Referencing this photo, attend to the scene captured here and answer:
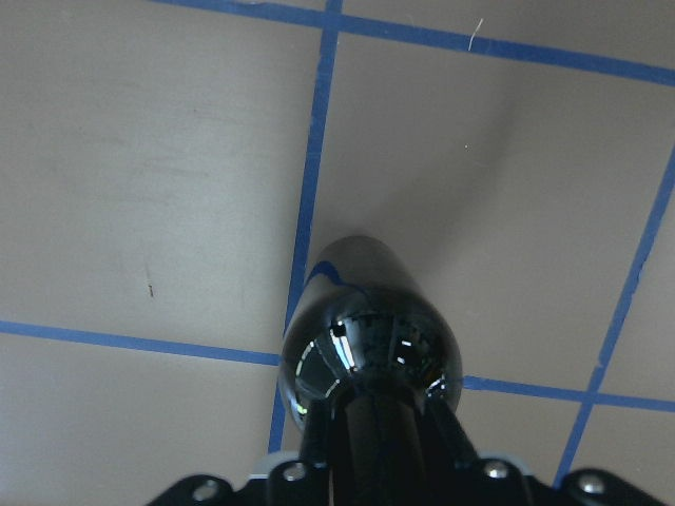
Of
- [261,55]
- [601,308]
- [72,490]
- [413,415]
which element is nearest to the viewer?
[413,415]

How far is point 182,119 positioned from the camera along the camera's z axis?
1.034 feet

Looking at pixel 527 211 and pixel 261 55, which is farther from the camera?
pixel 527 211

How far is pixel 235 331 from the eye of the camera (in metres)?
0.36

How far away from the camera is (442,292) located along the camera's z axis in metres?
0.36

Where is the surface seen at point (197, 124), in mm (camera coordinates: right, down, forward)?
(-94, -83, 317)

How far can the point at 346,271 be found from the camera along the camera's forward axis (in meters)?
0.24

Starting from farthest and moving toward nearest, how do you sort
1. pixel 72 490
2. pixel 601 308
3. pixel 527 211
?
1. pixel 72 490
2. pixel 601 308
3. pixel 527 211

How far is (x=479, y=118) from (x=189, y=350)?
0.27 metres

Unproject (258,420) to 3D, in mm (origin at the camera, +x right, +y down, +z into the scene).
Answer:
(-66, 134, 389)

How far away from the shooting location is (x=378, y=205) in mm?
335

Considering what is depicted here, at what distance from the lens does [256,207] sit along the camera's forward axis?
0.33 m

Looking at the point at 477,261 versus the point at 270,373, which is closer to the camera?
the point at 477,261

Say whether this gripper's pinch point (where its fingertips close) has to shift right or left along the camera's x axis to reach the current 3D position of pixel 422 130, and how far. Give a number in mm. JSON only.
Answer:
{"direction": "right", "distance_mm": 41}

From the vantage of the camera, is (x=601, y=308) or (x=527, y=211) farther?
(x=601, y=308)

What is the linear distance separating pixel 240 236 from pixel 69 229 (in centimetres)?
11.9

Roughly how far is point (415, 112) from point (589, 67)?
4.43 inches

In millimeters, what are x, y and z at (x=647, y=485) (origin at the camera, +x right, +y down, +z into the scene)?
(261, 200, 415)

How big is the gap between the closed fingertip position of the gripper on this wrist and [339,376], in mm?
22

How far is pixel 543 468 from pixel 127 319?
35.6 centimetres

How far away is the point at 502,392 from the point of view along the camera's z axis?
38.3 cm

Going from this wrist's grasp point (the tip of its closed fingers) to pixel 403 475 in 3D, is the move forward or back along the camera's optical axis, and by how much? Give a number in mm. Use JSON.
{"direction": "back", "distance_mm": 43}

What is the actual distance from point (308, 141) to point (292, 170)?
2.2 centimetres

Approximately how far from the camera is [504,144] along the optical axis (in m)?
0.32

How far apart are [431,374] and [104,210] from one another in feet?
0.85

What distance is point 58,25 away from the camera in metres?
0.30

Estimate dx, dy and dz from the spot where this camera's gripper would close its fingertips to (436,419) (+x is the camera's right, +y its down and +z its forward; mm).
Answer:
(16, -9, -16)
